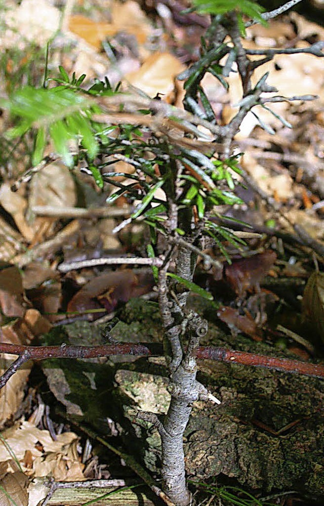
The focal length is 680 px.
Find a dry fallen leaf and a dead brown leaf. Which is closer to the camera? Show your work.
Dry fallen leaf: pixel (50, 195), depth ≈ 50.3 cm
Dead brown leaf: pixel (157, 74), depth ≈ 57.1 cm
Comparison: 50.3 < 57.1
Answer: dry fallen leaf
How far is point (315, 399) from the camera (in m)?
0.34
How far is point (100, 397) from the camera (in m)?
0.36
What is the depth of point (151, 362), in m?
0.35
